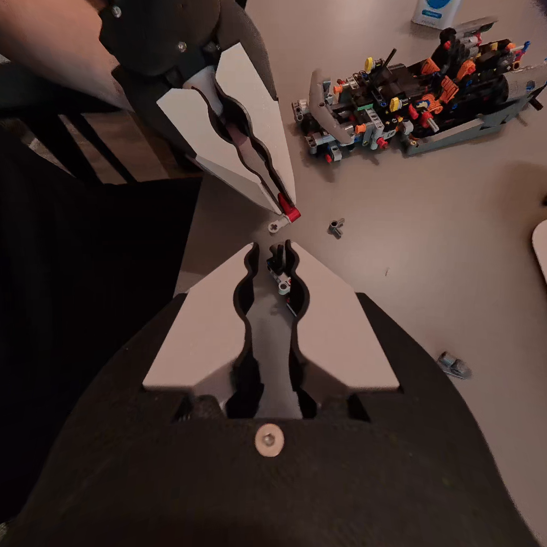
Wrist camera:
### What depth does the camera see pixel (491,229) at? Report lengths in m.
~0.219 m.

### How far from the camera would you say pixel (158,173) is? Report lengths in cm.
~128.9 cm.

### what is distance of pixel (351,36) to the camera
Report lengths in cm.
~34.2 cm.

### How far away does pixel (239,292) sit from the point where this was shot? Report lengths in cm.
~9.6 cm.

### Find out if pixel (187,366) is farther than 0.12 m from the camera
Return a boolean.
False

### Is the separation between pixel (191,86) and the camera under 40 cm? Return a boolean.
True

